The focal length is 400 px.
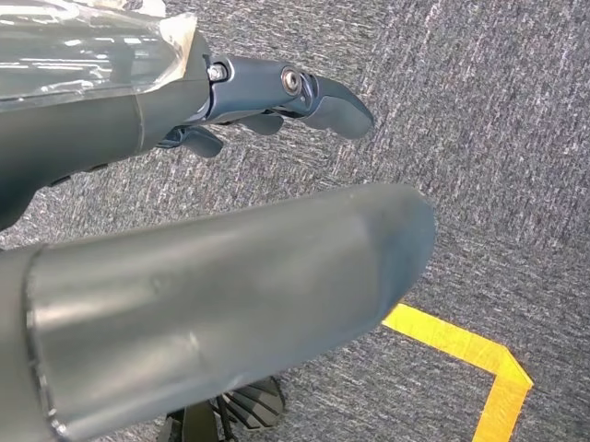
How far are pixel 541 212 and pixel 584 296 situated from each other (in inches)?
5.51

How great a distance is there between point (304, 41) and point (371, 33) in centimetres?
11.8

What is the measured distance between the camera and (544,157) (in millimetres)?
642

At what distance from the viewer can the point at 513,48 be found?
2.161 ft

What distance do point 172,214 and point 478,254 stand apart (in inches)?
20.89

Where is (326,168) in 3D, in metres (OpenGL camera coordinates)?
(0.054, 0.091, -0.693)

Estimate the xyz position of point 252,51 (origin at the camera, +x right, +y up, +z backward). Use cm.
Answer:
(-7.9, 31.2, -72.5)

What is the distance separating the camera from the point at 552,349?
62.2cm

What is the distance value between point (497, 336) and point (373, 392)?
215 mm

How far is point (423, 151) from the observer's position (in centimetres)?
67.1

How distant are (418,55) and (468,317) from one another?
44.1 cm

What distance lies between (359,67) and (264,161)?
23.2cm

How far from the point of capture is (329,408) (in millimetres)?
670

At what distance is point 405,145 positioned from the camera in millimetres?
676

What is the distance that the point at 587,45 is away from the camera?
0.64m

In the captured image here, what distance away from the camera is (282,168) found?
27.74 inches

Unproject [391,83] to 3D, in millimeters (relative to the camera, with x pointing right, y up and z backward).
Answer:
(164, 235, -689)

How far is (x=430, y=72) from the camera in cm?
67.9
